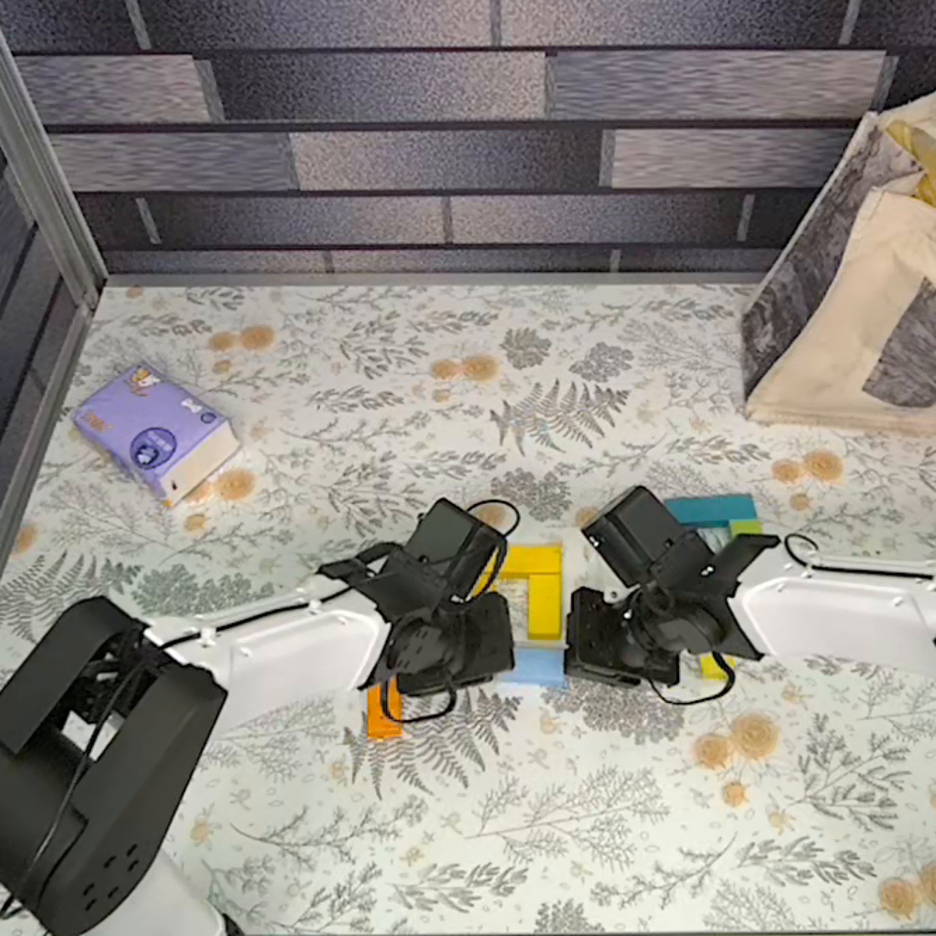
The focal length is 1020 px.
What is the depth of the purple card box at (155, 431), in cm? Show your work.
True span ≈ 10.0 cm
Opposite edges: (119, 467), (191, 395)
Span in the image = √((191 - 119)² + (467 - 395)²) = 102 px
Distance from the camera = focal length · true span / span in the image = 1020 · 10.0 / 102 = 100.0 cm
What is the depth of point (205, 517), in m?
1.028
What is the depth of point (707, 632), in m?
0.694
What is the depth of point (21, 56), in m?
1.037
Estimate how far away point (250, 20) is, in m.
1.011
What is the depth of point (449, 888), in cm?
80.8
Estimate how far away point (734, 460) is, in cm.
107.5
